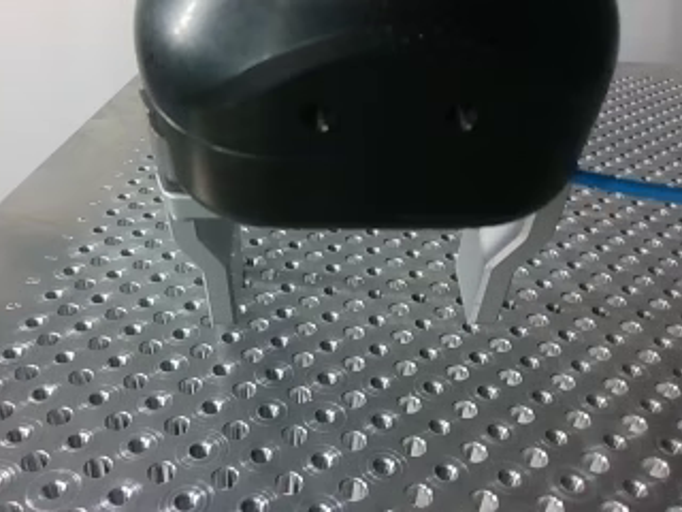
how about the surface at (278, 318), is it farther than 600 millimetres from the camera No.
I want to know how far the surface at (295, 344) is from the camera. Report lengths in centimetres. 25.9 centimetres.
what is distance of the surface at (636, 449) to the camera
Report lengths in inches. 8.9 inches.
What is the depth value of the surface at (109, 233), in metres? 0.323 metres.
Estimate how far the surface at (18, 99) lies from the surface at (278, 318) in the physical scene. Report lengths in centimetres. 114.9 centimetres.
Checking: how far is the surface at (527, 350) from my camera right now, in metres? 0.268 metres.
